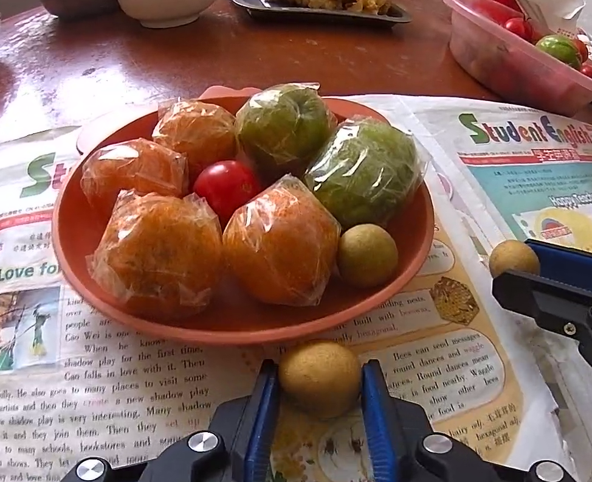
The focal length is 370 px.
3D dist the surface at (326, 227) to the surface at (274, 117): 2.1 inches
the surface at (28, 347) depth (from camera): 4.6 inches
distance the surface at (240, 13) to the surface at (28, 347): 14.9 inches
the surface at (39, 230) vs the surface at (126, 363) nearer: The surface at (126, 363)
the surface at (240, 13) distance to camera: 14.0 inches
